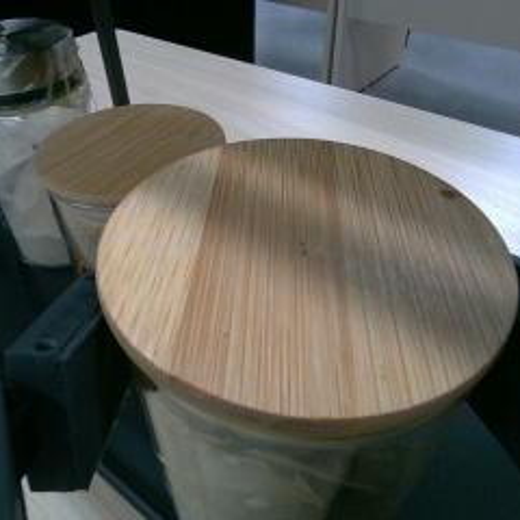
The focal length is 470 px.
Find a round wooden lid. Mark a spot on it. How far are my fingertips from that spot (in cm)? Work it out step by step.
Where the fingertips would meet: at (285, 287), depth ≈ 11.2 cm
Round wooden lid: at (308, 278), depth ≈ 7.3 cm
Ahead = object depth − fingertip depth = 7.3 − 11.2 = -3.9 cm
Right of the fingertips ≈ 0.0 cm
Down from the fingertips ≈ -0.4 cm
Straight-line distance = √(ahead² + right² + down²) = √((-3.9)² + 0.0² + (-0.4)²) = 3.9 cm
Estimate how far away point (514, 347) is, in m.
0.079
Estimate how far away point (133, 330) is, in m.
0.065
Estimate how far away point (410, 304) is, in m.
0.069
